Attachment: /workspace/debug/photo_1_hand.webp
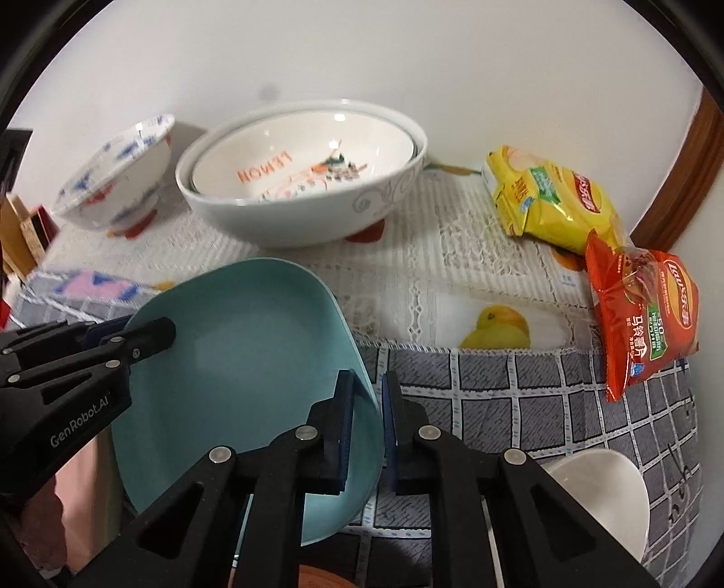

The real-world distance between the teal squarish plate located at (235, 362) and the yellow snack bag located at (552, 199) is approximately 26.4 centimeters.
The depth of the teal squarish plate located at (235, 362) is 13.8 centimeters.
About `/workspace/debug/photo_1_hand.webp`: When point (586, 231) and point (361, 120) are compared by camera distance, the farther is point (361, 120).
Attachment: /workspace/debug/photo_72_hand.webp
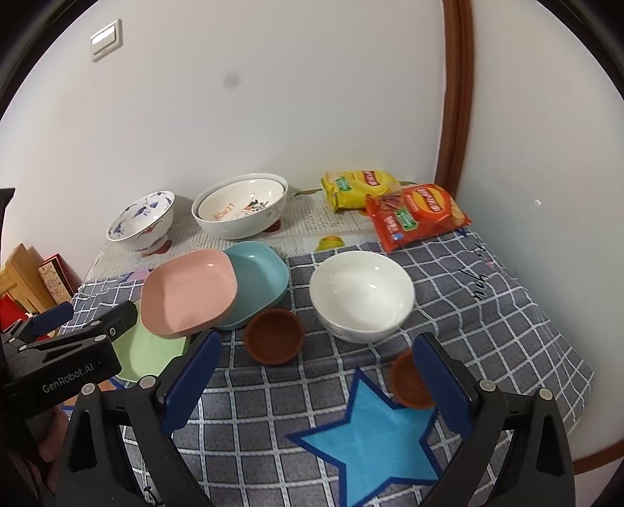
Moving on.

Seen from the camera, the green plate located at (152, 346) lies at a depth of 27.7 centimeters.
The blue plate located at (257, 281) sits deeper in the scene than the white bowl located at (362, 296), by 4.9 centimeters.
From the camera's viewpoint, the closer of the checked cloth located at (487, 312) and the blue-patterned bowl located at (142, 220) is the checked cloth.
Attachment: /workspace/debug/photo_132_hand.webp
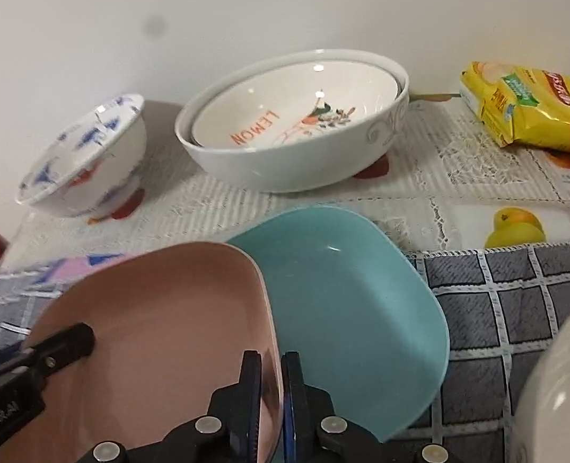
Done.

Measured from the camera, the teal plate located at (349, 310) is 17.8 centimeters away.
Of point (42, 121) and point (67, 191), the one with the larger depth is point (42, 121).
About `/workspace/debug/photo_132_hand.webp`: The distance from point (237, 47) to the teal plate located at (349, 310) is 30.5 centimeters.
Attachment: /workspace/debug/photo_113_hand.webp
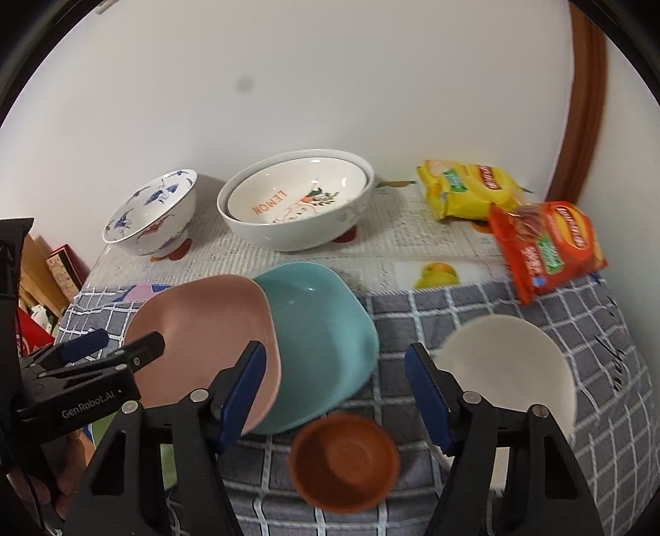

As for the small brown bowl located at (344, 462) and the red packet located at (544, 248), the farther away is the red packet.
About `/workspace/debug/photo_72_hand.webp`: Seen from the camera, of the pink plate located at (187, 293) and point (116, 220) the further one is point (116, 220).
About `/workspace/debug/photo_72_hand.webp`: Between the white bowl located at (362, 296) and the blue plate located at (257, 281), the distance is 16.0 centimeters.
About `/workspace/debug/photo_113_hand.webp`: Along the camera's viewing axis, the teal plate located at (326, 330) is 22.5 centimeters out.
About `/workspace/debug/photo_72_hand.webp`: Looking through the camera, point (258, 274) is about 36.9 centimeters away.
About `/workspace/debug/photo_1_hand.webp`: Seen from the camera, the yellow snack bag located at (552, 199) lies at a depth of 18.6 centimeters.
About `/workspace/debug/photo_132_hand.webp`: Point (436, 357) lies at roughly 12.5 centimeters from the camera.
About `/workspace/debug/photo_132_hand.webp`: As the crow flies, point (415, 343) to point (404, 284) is 3.1 centimeters.
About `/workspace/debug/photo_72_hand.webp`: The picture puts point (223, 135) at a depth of 44.4 centimeters.
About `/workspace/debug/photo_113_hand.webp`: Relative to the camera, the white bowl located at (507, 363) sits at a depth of 15.8 centimeters.
